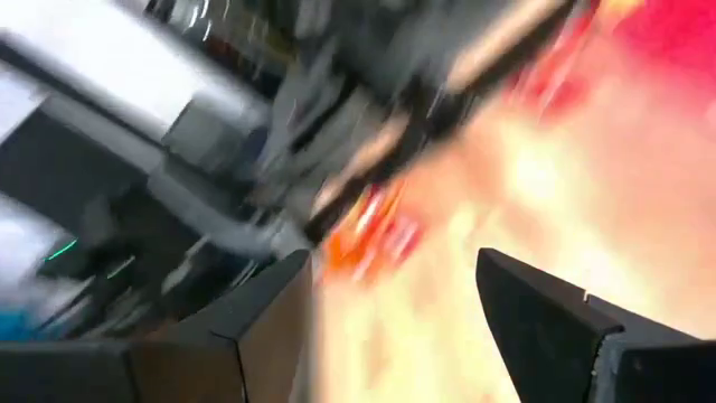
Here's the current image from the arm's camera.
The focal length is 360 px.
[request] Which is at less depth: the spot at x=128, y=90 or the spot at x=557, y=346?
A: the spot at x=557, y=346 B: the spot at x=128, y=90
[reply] A
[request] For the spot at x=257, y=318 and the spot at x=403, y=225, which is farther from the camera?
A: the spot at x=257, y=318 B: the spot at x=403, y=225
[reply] B
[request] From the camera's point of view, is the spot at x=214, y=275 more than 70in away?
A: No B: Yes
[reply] A
